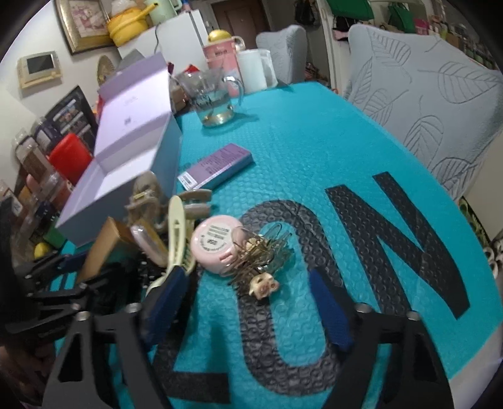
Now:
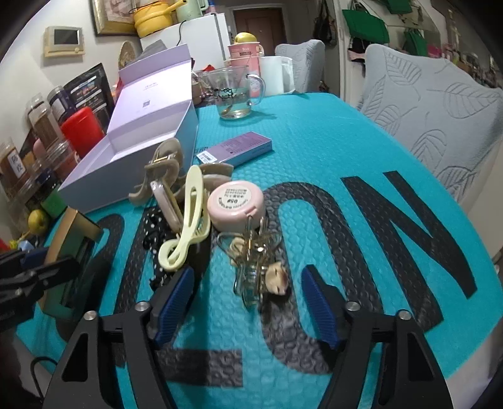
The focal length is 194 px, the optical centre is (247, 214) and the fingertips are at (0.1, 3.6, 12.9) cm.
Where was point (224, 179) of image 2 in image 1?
[204, 208]
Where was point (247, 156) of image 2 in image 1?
[227, 174]
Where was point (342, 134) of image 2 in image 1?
[328, 134]
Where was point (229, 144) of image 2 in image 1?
[209, 161]
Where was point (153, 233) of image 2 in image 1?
[144, 270]
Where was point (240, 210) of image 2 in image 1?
[219, 253]
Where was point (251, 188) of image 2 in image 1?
[230, 223]
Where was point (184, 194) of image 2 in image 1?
[167, 227]
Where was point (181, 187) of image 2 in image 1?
[165, 218]
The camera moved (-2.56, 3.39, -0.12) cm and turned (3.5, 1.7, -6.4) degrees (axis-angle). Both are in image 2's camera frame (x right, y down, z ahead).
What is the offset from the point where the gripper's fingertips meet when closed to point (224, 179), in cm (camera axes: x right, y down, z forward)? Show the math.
Same point in image 1: (204, 208)
Lens distortion: small
With the camera's turn undone = (204, 208) rotated by (-3.5, -1.7, 6.4) degrees = (198, 215)
Shift in y = 215 − 179 = 36 px
Pixels from centre = 215 − 214 = 1 px
Depth = (focal length × move down − pixels from centre × move ahead) ÷ shift = (194 × 3.39 − 1 × (-0.12)) ÷ 36 = (657.66 − (-0.12)) ÷ 36 = 657.78 ÷ 36 = 18.3 cm
Right of the camera = (x − centre x) × depth ÷ focal length = (224 − 247) × 18.3 ÷ 194 = -2.2 cm
Down from the camera = (y − centre y) × depth ÷ focal length = (179 − 214) × 18.3 ÷ 194 = -3.3 cm
Offset = (right, down, depth) − fingertips = (-2.2, -3.3, 18.3) − (0.1, 3.6, 12.9) = (-2.3, -6.9, 5.4) cm
Would the fingertips close on that exact spot? no
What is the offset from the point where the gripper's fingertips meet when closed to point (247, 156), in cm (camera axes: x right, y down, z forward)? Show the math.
Same point in image 1: (227, 174)
Lens distortion: small
With the camera's turn undone = (227, 174) rotated by (-3.5, -1.7, 6.4) degrees = (225, 184)
Shift in y = 184 − 156 = 28 px
Pixels from centre = 184 − 214 = -30 px
Depth = (focal length × move down − pixels from centre × move ahead) ÷ shift = (194 × 3.39 − (-30) × (-0.12)) ÷ 28 = (657.66 − 3.6) ÷ 28 = 654.06 ÷ 28 = 23.4 cm
Right of the camera ≈ 0.0 cm
Down from the camera ≈ -7.2 cm
Offset = (right, down, depth) − fingertips = (0.0, -7.2, 23.4) − (0.1, 3.6, 12.9) = (-0.1, -10.8, 10.5) cm
Would the fingertips close on that exact spot? no
